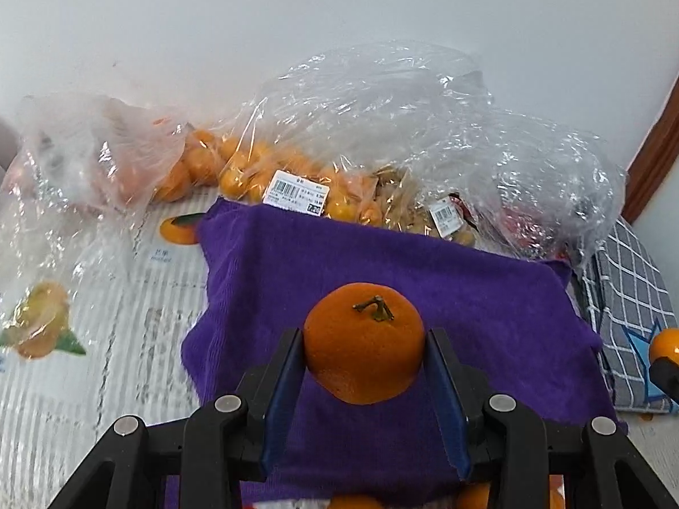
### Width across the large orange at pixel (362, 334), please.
1.5 inches

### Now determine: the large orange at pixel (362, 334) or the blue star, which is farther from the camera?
The blue star

